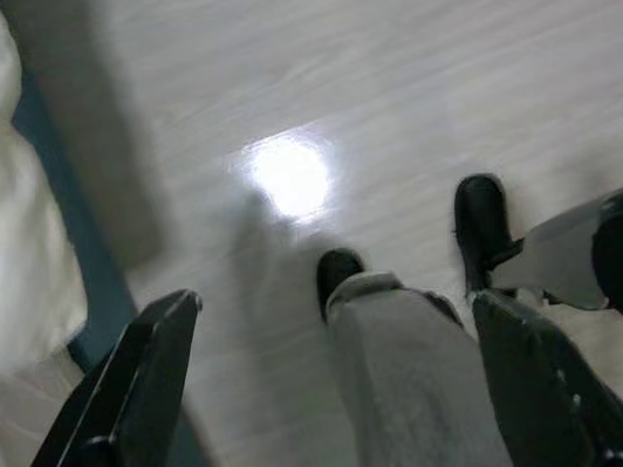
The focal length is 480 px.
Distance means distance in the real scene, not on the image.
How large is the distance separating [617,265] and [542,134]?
0.370 metres

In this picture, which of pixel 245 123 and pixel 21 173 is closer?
pixel 21 173

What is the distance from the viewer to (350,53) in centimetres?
63.7

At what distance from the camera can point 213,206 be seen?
0.650 metres

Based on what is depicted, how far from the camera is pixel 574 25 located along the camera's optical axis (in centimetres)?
64.8

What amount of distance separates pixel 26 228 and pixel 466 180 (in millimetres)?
523

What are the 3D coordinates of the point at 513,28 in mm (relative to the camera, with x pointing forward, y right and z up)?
(643, 271, 276)

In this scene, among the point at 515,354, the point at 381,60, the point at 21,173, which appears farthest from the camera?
the point at 381,60

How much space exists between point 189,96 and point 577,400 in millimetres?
632

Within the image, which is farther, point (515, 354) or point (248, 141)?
point (248, 141)

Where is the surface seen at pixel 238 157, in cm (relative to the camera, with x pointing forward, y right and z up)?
(64.7, -10.1, 10.4)

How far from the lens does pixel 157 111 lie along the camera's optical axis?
0.633m

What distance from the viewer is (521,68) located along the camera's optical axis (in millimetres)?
651

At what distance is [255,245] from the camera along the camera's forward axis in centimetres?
64.6

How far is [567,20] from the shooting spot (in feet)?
2.121

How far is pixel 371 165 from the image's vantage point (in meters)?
0.658

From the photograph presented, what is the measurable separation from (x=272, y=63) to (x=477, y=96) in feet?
0.929

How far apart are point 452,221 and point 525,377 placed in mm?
609

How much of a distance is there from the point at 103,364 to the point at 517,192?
675 millimetres

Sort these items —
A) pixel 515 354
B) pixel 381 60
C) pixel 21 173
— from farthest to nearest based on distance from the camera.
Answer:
pixel 381 60 > pixel 21 173 > pixel 515 354

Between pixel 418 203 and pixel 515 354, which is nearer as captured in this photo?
pixel 515 354

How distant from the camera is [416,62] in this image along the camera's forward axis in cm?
64.1

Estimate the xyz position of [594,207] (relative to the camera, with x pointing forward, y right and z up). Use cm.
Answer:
(39.6, 23.3, 2.1)
